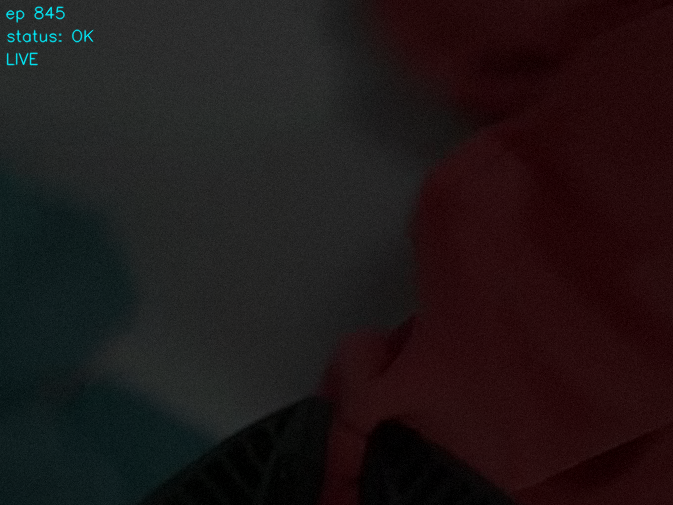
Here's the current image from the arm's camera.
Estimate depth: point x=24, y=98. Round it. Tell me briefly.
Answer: Close to 25 cm.
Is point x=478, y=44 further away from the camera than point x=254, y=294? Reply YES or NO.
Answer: NO
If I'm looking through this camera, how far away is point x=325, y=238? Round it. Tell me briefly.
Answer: It's 25 cm away.
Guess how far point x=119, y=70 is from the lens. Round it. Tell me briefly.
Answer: Roughly 24 cm.
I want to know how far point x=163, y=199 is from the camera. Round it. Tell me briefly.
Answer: Roughly 25 cm from the viewpoint.
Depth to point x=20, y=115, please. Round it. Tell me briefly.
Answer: 25 cm or so.
